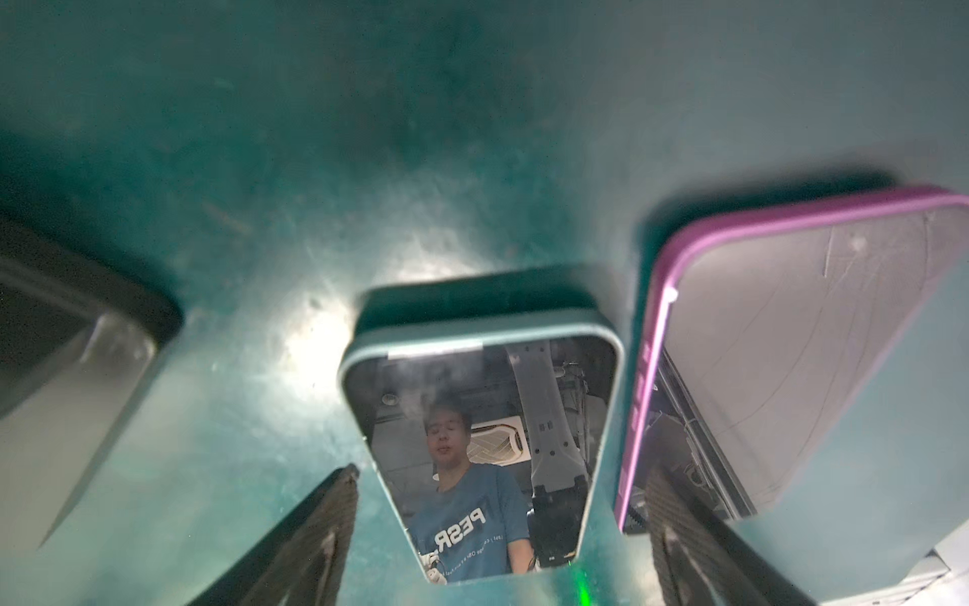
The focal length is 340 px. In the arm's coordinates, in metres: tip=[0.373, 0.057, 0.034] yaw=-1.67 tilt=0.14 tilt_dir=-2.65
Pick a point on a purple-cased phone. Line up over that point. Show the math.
Purple-cased phone: at (724, 228)
Going straight down, the gripper lands at: (494, 440)
Offset right in the image ~ 0.049 m
Offset up in the image ~ 0.065 m
Image right, in the arm's axes = (cos(yaw), sin(yaw)) = (cos(-1.67), sin(-1.67)) = (-0.099, -0.995)
Image up, in the arm's axes = (-sin(yaw), cos(yaw)) = (0.995, -0.099)
Move = offset right * image right + offset up * image up = 0.049 * (-0.099, -0.995) + 0.065 * (0.995, -0.099) = (0.060, -0.055) m
Goal = tip + move = (0.373, 0.057) + (0.060, -0.055) = (0.433, 0.002) m
Distance to move = sqrt(0.060**2 + (-0.055)**2) = 0.081 m
Already lined up (within 0.02 m)? 0.081 >= 0.02, so no
